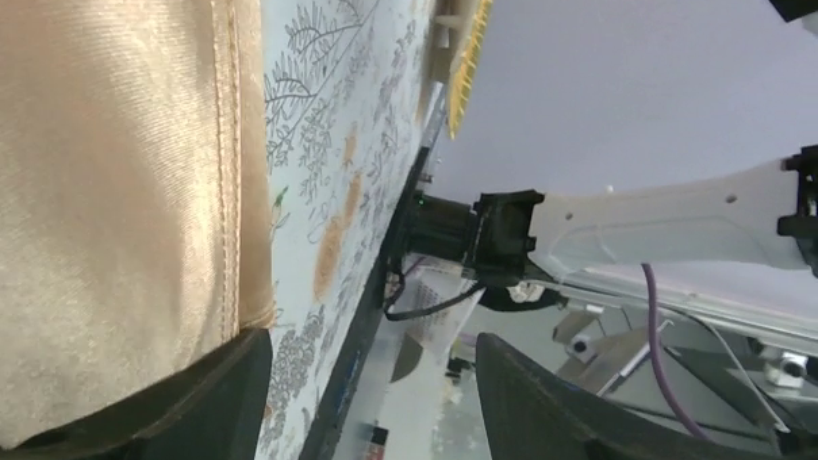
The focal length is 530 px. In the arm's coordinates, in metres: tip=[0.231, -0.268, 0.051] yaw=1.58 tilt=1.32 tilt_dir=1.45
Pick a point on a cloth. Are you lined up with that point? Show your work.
Cloth: pixel (112, 211)
Where the gripper would land, going straight down: (250, 312)
Gap right in the picture ≈ -0.019 m
Gap up in the picture ≈ 0.067 m
Picture right, in the arm's axes = (cos(yaw), sin(yaw)) = (cos(1.58), sin(1.58)) = (-0.009, 1.000)
Picture up, in the arm's axes = (-sin(yaw), cos(yaw)) = (-1.000, -0.009)
Move = gap right * picture right + gap up * picture up = -0.019 * (-0.009, 1.000) + 0.067 * (-1.000, -0.009) = (-0.067, -0.020) m
New position = tip + move = (0.231, -0.268) + (-0.067, -0.020) = (0.164, -0.288) m
Length of the move = sqrt((-0.067)^2 + (-0.020)^2) = 0.070 m
Lined up (within 0.02 m)? 0.070 >= 0.02, so no
